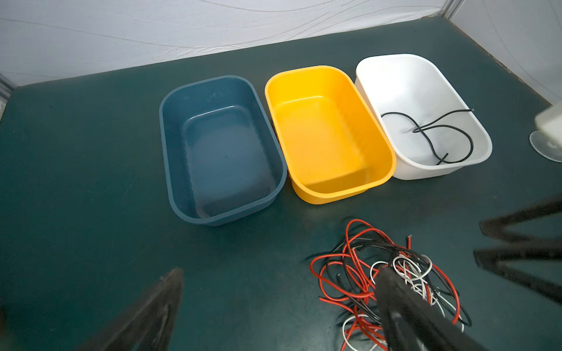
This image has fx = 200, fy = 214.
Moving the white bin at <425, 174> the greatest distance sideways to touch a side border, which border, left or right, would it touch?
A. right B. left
B. left
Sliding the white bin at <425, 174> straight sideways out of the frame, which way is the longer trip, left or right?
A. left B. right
A. left
